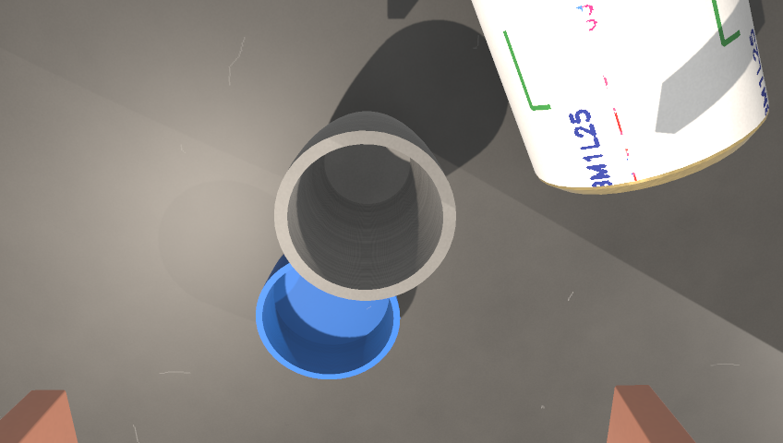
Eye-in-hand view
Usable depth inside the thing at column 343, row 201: 2.5 inches
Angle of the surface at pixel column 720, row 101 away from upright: 72 degrees
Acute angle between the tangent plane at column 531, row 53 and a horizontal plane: 53 degrees
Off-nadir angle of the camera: 21 degrees
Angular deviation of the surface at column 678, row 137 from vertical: 87 degrees
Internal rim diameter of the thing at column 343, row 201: 1.8 inches
